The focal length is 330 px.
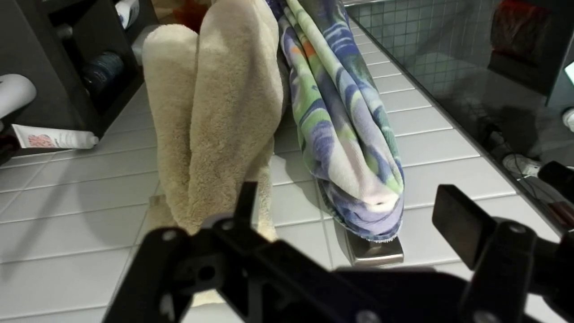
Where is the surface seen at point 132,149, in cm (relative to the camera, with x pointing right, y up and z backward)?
(-26.7, 2.2, -56.5)

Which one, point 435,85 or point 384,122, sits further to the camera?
point 435,85

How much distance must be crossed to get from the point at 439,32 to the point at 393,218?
1.525m

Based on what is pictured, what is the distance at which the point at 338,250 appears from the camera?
0.344 metres

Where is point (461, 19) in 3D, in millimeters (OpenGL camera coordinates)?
(786, 646, -1489)

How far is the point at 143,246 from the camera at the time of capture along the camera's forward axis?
101 mm

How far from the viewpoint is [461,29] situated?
1.514m

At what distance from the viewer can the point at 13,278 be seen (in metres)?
0.370

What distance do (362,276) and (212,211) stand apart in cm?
20.8

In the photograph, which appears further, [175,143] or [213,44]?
[213,44]

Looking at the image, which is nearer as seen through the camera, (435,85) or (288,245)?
(288,245)

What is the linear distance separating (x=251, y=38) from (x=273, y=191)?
8.81 inches

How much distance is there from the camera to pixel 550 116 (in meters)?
1.280

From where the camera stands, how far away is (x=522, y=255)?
94 millimetres

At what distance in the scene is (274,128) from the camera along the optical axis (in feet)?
1.442

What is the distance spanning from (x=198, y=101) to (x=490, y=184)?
1.161ft

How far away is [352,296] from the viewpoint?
0.243ft
